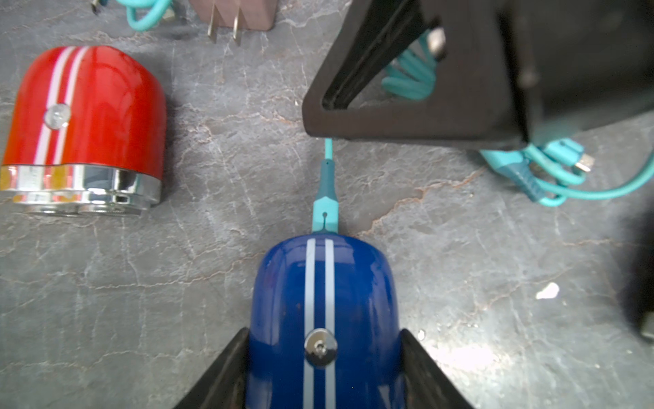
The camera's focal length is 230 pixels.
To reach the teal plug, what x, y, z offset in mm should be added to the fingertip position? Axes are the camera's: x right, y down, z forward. (0, -48, 3)
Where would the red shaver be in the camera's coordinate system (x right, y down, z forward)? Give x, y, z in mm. (-95, -32, 90)
